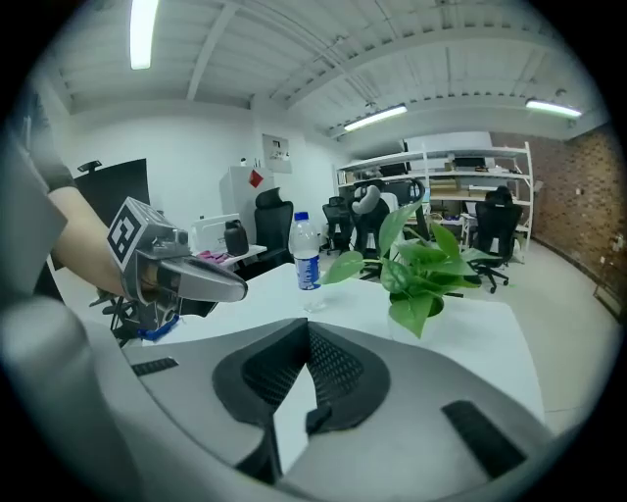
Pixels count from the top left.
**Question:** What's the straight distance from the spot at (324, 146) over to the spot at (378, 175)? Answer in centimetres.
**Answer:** 194 centimeters

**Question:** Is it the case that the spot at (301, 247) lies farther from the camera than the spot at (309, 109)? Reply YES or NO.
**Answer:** NO

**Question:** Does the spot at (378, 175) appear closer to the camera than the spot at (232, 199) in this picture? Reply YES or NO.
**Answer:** NO

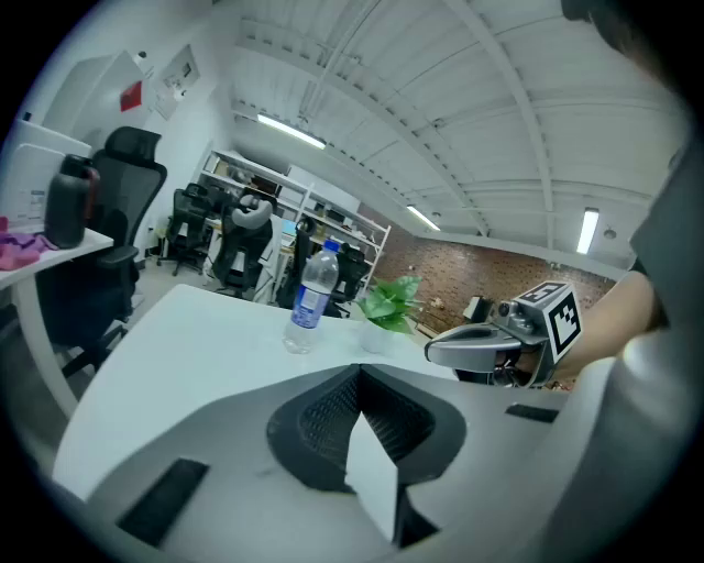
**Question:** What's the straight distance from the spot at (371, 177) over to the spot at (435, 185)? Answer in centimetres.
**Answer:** 137 centimeters

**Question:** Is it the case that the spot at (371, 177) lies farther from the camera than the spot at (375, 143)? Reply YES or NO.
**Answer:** YES

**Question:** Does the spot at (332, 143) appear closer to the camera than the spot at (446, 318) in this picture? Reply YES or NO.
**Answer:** YES

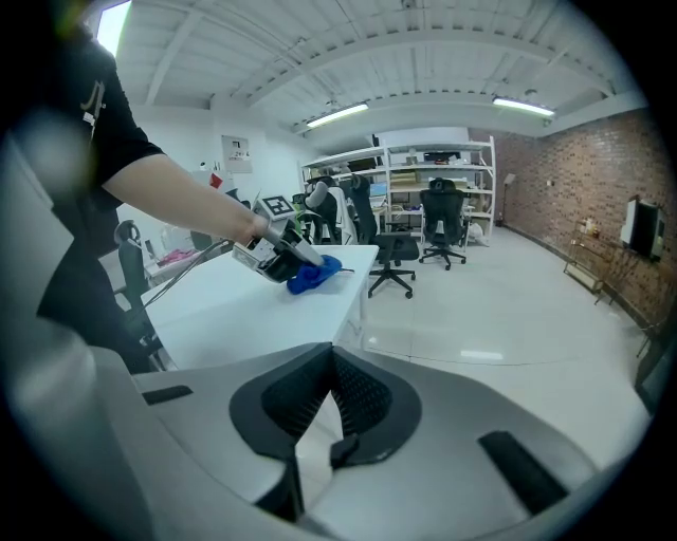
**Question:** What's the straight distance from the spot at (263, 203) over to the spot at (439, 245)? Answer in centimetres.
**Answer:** 210 centimeters

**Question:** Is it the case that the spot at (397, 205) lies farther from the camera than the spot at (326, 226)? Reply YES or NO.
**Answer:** YES

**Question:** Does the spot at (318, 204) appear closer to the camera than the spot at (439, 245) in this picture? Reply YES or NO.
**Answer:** YES

